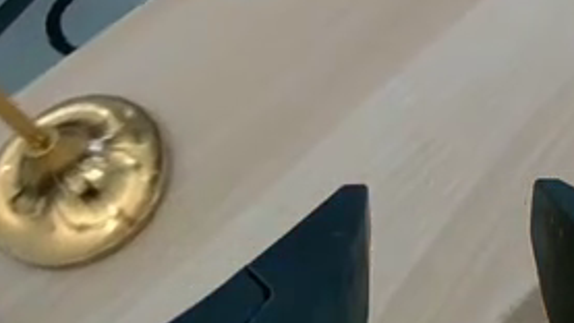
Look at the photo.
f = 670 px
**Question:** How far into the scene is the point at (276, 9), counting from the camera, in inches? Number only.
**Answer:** 11

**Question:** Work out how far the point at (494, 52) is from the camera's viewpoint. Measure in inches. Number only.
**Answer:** 9

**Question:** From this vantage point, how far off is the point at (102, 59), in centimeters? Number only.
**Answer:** 27

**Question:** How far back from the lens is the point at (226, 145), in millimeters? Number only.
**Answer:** 244

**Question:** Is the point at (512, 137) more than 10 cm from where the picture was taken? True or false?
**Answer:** True

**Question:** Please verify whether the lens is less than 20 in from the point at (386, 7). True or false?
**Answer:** True

